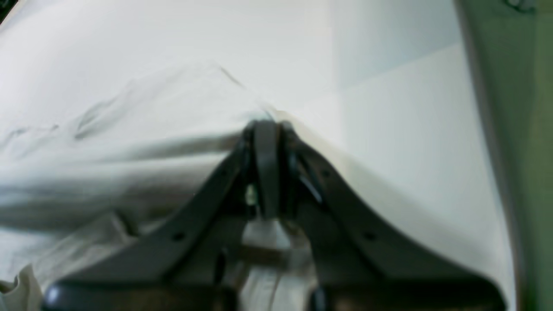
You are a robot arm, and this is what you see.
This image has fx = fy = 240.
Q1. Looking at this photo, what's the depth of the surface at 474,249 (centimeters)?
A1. Somewhere near 13.5 cm.

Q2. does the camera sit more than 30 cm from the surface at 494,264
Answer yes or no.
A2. No

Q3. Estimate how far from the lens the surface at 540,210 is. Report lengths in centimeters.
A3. Approximately 13.6 cm.

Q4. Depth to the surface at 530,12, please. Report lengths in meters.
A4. Somewhere near 0.204 m.

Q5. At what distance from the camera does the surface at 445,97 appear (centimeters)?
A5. 18.6 cm.

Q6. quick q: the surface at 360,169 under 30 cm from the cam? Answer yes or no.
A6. Yes

